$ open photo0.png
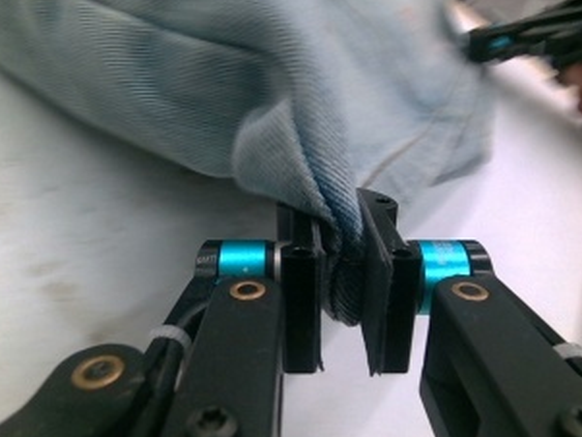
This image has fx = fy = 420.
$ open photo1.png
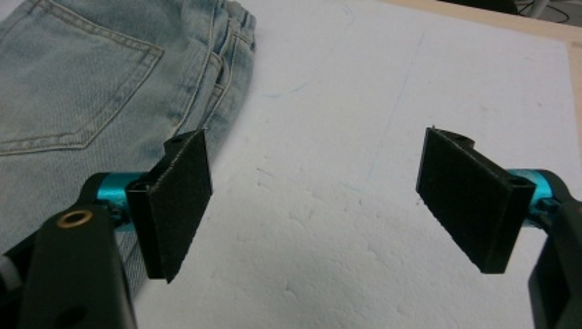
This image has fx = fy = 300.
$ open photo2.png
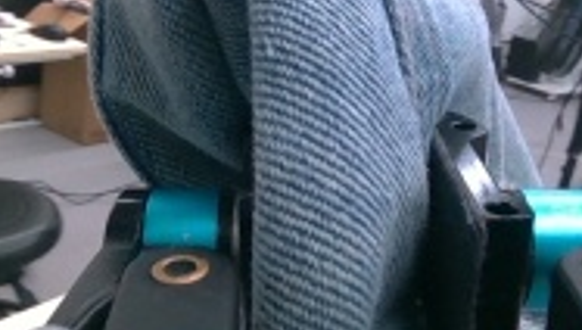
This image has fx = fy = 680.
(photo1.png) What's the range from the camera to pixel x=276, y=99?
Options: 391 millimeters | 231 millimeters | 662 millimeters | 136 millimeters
231 millimeters
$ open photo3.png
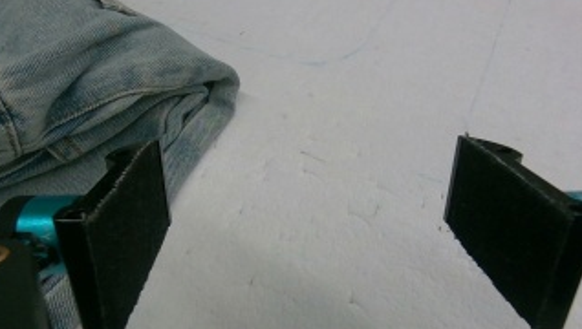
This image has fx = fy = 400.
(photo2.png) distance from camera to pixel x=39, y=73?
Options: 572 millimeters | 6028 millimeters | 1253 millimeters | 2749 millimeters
2749 millimeters
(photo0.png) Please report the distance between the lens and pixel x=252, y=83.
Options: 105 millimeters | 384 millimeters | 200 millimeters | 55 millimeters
105 millimeters
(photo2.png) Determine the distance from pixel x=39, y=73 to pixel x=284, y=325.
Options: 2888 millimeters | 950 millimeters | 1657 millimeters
2888 millimeters
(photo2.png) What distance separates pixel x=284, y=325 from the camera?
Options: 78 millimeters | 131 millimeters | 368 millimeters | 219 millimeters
78 millimeters
